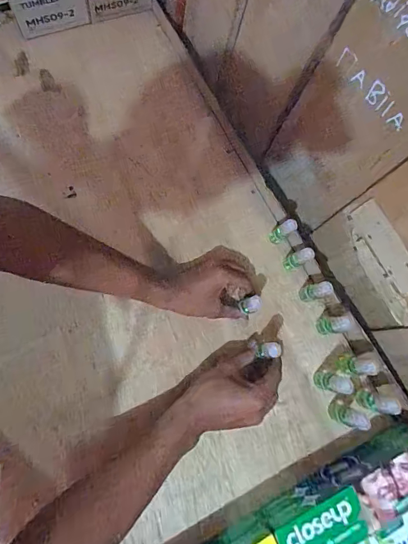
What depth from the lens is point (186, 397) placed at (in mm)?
511

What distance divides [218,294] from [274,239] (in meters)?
0.143

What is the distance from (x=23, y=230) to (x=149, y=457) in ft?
0.917

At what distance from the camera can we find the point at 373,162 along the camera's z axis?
18.32 inches

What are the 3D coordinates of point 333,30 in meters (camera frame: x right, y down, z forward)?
(0.173, -0.322, 0.426)

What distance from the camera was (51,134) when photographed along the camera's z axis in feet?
1.969

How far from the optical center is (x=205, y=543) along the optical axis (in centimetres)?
53.8

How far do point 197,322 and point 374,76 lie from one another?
0.408 m

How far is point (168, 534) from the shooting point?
0.541 metres

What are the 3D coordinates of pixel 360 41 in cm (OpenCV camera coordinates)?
(19.0, -28.1, 39.3)

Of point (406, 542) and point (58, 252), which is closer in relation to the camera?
point (58, 252)

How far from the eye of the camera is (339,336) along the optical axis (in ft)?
2.010

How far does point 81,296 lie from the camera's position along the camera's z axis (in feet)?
1.850

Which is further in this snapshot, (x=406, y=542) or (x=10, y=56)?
(x=10, y=56)

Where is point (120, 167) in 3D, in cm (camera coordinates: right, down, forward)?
(-14.8, -19.0, 60.8)

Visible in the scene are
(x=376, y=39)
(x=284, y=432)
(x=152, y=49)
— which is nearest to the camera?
(x=376, y=39)

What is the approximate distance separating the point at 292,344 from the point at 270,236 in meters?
0.161

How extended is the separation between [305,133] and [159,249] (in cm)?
31.0

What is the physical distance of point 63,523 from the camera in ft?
1.363

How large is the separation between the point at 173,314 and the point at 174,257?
0.284 feet

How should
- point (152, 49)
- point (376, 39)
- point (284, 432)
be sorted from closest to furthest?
point (376, 39) < point (284, 432) < point (152, 49)

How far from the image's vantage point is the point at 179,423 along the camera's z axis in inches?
19.09

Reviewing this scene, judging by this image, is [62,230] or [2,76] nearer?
[62,230]
